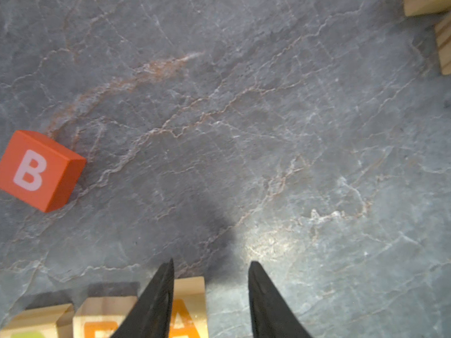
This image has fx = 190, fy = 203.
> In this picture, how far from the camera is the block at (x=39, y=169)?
94 mm
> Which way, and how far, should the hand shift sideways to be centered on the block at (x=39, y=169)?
left: 82 mm
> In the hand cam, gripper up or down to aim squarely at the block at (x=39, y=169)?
up
